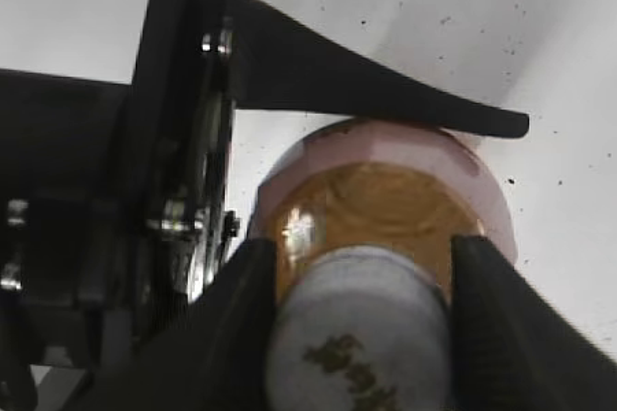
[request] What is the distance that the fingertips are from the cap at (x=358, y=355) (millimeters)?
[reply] 27
